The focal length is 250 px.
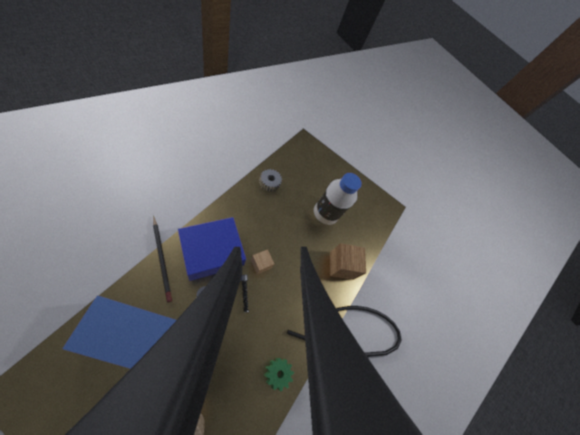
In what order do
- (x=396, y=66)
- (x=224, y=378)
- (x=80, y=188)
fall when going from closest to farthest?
(x=224, y=378) → (x=80, y=188) → (x=396, y=66)

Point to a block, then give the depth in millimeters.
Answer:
(262, 261), 369 millimeters

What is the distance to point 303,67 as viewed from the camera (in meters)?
0.657

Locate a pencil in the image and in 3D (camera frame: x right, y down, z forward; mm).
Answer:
(162, 262), at (-176, 62, 350)

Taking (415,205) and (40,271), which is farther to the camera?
(415,205)

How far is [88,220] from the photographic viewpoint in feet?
1.169

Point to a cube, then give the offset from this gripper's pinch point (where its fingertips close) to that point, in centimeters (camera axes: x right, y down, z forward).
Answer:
(348,262), offset (9.9, 4.4, 23.9)

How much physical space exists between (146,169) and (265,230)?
0.220m

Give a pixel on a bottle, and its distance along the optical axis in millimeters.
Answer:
[337,198], 392 millimeters

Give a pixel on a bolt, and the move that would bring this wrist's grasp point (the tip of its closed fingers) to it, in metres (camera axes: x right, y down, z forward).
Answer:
(245, 292), offset (-0.052, 0.081, 0.212)

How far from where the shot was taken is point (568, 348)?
1.331m

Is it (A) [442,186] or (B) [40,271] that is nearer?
(B) [40,271]

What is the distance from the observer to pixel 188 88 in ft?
1.706

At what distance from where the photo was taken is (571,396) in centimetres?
120.8

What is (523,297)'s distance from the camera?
0.498 m

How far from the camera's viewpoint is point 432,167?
60.9 centimetres

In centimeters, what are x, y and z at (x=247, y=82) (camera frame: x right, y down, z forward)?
(-9.6, -30.5, 57.5)

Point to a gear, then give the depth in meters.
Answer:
(284, 376), 0.318 meters

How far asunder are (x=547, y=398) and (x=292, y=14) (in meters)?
3.004

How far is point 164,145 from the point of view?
0.444 m

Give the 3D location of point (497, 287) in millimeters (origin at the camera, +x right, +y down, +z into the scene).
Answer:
(404, 137, 493)

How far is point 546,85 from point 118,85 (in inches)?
77.54

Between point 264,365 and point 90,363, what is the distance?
20.0 centimetres
